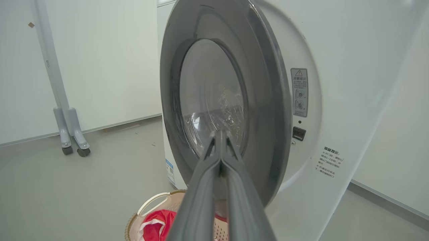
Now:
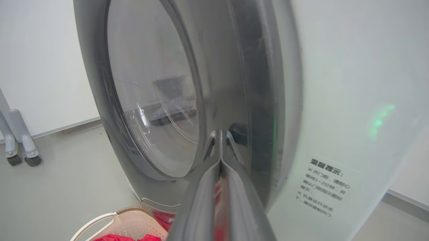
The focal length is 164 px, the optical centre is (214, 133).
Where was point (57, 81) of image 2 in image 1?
[107, 87]
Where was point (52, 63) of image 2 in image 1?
[105, 71]
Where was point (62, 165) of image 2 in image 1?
[108, 157]
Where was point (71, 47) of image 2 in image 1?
[121, 59]
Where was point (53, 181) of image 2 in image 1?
[103, 169]
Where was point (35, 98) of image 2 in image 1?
[87, 100]
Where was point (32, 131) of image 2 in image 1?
[82, 127]
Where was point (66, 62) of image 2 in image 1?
[116, 71]
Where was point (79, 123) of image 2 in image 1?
[119, 123]
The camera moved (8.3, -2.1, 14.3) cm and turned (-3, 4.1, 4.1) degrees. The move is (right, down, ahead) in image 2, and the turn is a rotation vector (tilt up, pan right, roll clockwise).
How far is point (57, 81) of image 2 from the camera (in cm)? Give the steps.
Same point in image 1: (107, 87)
Lens distortion: too large to triangulate
Depth by eye ≈ 102.9 cm
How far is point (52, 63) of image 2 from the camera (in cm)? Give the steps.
Same point in image 1: (105, 71)
Lens distortion: too large to triangulate
Depth by eye ≈ 97.9 cm
